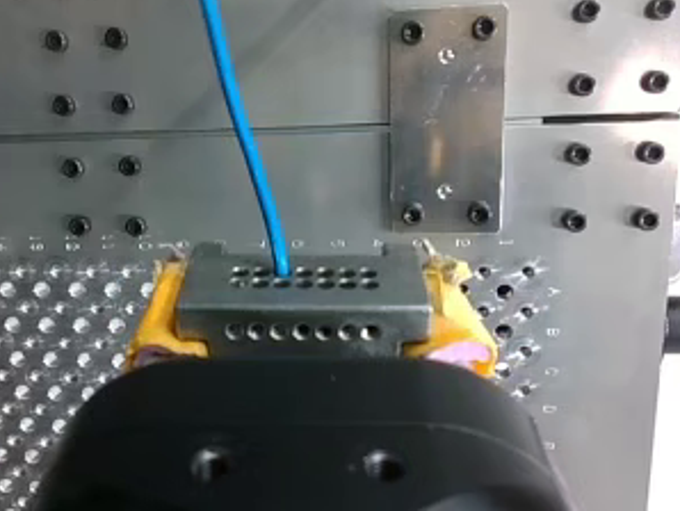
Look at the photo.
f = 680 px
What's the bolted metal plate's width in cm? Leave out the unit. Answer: 5.4
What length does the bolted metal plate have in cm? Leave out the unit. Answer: 10.7
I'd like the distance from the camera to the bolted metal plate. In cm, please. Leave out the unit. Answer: 33.3
